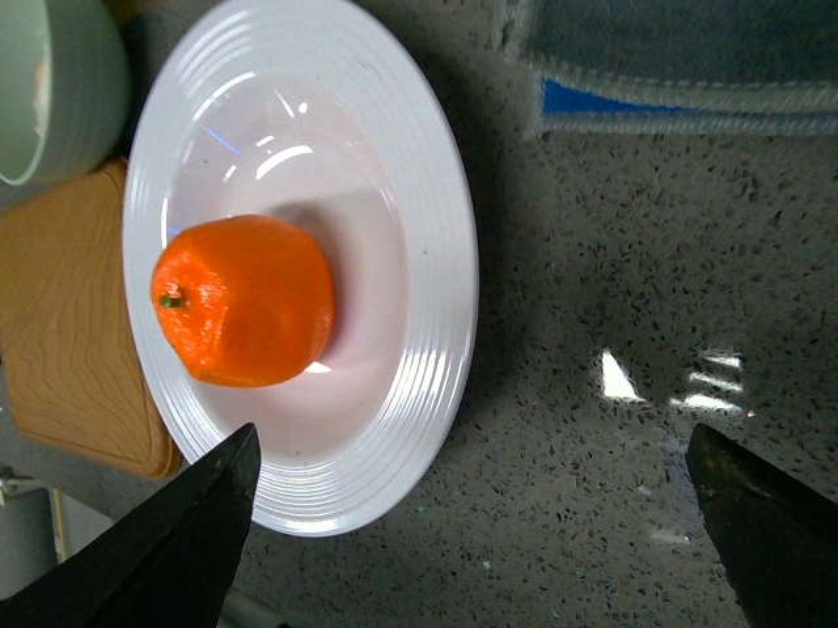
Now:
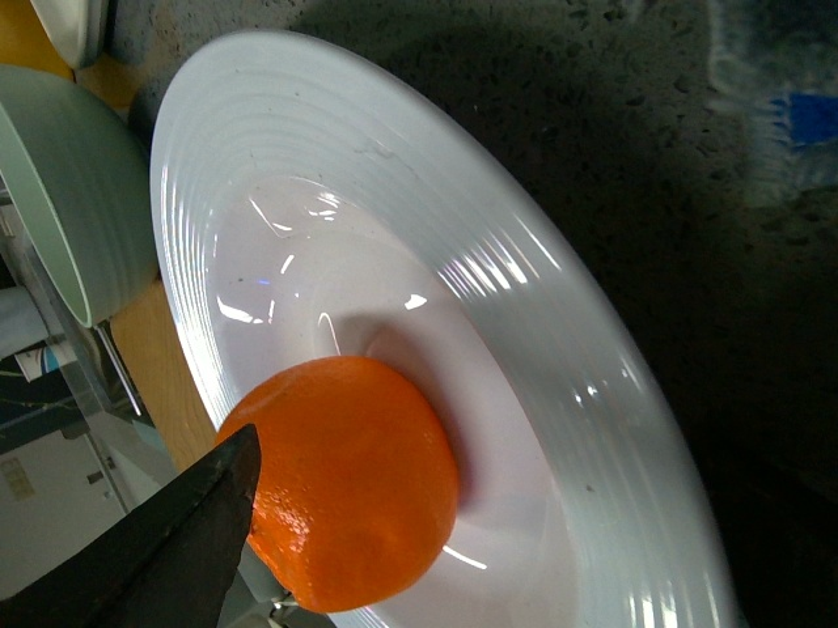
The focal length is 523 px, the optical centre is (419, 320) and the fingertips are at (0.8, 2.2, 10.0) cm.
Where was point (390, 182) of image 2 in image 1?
[365, 82]
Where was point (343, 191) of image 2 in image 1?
[330, 87]
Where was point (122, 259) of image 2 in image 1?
[86, 130]
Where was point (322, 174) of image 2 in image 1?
[318, 76]
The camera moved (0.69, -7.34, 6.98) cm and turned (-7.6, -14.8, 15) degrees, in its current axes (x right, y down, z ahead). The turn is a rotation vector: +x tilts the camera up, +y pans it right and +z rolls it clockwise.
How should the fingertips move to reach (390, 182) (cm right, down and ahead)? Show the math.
Match in image 1: (365, 82)
Lens distortion: small
Corrected for the turn = (365, 82) rotated by (7.6, 14.8, -15) degrees = (427, 2)
Parallax in y = 2 - 182 = -180 px
Pixels from centre = 2 - 320 = -318 px
Depth = (focal length * move down - pixels from centre * move ahead) / parallax = (523 * (-7.34) - (-318) * 6.98) / (-180) = (-3838.82 - (-2219.64)) / (-180) = -1619.18 / (-180) = 9.0 cm
Right of the camera = (x - centre x) * depth / focal length = (390 - 419) * 9.0 / 523 = -0.5 cm
Down from the camera = (y - centre y) * depth / focal length = (182 - 320) * 9.0 / 523 = -2.4 cm
Offset = (right, down, depth) - fingertips = (-0.5, -2.4, 9.0) - (0.8, 2.2, 10.0) = (-1.3, -4.6, -1.0) cm
Between the fingers? no
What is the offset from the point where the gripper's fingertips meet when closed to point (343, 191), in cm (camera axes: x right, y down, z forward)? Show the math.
Match in image 1: (330, 87)
Lens distortion: small
Corrected for the turn = (330, 87) rotated by (7.6, 14.8, -15) degrees = (394, 22)
Parallax in y = 22 - 191 = -169 px
Pixels from centre = 22 - 320 = -298 px
Depth = (focal length * move down - pixels from centre * move ahead) / parallax = (523 * (-7.34) - (-298) * 6.98) / (-169) = (-3838.82 - (-2080.04)) / (-169) = -1758.78 / (-169) = 10.4 cm
Right of the camera = (x - centre x) * depth / focal length = (343 - 419) * 10.4 / 523 = -1.5 cm
Down from the camera = (y - centre y) * depth / focal length = (191 - 320) * 10.4 / 523 = -2.6 cm
Offset = (right, down, depth) - fingertips = (-1.5, -2.6, 10.4) - (0.8, 2.2, 10.0) = (-2.3, -4.8, 0.4) cm
Between the fingers? no
